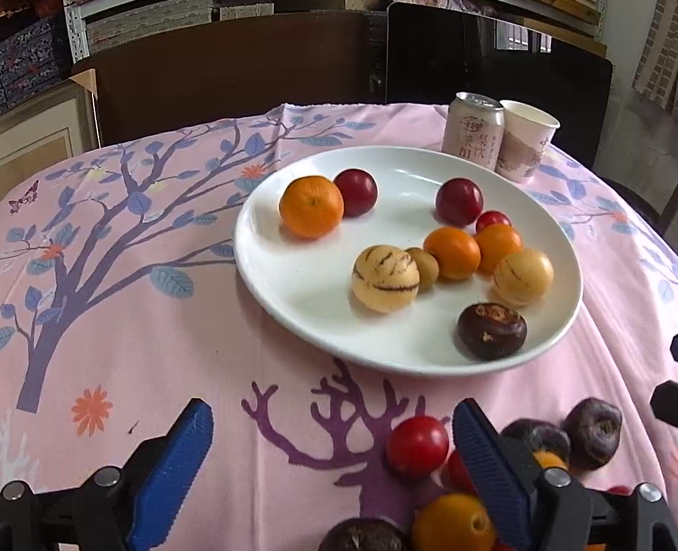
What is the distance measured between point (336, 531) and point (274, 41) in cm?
110.8

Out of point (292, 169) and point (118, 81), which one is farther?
point (118, 81)

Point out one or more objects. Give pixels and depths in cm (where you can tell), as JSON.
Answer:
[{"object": "white plate", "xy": [279, 288]}, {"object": "drink can", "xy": [472, 130], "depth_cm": 33.5}, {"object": "dark brown fruit", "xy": [491, 330], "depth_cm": 18.5}, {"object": "large orange", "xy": [311, 206], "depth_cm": 26.2}, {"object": "pink printed cloth", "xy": [74, 306], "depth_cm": 22.8}, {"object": "paper cup", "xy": [528, 140], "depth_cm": 34.1}]

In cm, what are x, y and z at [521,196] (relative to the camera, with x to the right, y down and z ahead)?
(16.8, -7.6, 29.9)

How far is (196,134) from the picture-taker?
17.43 inches

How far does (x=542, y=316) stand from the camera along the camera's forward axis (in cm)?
21.3

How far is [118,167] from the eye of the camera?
38.7cm

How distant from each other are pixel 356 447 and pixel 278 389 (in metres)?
0.054

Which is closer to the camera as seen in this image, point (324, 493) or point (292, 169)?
point (324, 493)

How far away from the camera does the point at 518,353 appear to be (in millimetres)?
187

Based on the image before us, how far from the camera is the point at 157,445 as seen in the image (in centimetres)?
8.0

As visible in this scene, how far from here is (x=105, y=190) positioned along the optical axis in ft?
1.156

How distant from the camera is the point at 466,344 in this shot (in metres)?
0.191

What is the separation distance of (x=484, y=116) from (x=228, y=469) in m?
0.373

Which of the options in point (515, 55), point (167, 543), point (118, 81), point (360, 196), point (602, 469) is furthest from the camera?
point (515, 55)

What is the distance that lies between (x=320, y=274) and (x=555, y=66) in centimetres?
129.0

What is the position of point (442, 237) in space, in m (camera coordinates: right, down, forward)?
(0.070, -0.027, 0.237)

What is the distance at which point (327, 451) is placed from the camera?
16.6cm
